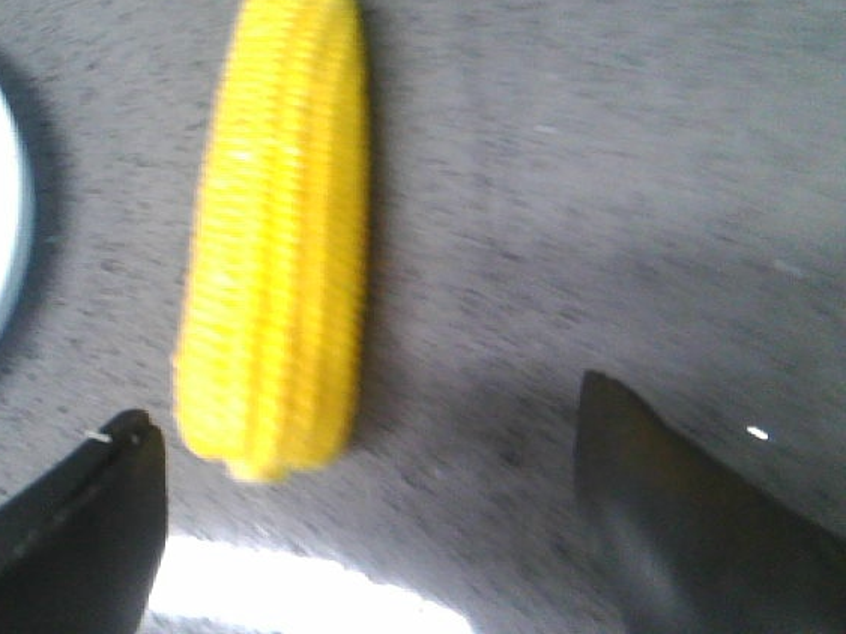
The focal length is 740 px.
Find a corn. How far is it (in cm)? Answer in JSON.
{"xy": [266, 355], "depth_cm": 19.6}
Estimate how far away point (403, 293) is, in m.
0.241
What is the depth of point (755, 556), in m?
0.071
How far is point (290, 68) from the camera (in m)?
0.223
